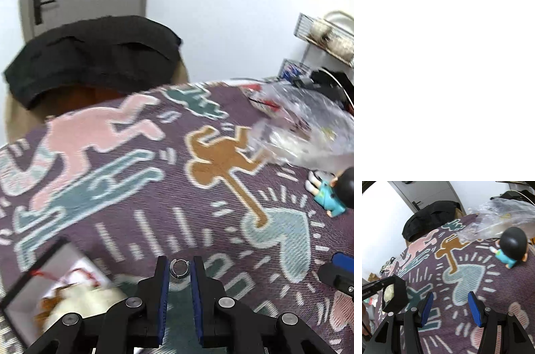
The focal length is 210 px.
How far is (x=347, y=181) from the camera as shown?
0.222m

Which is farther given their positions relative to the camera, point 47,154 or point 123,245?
point 47,154

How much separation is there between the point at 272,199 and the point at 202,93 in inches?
10.63

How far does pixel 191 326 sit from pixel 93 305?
102 mm

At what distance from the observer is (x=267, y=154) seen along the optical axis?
11.41 inches

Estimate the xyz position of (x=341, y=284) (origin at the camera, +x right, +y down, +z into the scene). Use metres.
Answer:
(0.142, 0.084, 0.117)

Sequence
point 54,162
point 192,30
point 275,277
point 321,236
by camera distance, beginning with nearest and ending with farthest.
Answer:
1. point 275,277
2. point 321,236
3. point 54,162
4. point 192,30

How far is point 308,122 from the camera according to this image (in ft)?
1.037

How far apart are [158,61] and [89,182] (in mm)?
378

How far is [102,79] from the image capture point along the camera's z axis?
1.513 feet

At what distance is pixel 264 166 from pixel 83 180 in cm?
27.4

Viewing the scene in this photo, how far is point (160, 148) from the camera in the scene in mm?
314

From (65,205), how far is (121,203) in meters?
0.075

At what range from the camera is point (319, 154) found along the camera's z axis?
0.252 meters

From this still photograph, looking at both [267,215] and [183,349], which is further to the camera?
[267,215]

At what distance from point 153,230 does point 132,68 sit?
1.358 feet

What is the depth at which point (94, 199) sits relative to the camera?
24.6cm

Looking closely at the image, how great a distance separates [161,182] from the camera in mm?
271

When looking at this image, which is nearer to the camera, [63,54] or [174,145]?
[174,145]

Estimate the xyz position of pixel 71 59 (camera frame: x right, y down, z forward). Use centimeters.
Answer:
(-24.6, -29.2, 39.3)

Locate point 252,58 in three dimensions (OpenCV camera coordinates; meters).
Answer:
(0.337, -0.560, 0.798)

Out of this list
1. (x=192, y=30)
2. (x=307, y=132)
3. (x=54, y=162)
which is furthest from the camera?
(x=192, y=30)

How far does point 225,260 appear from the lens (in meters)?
0.212
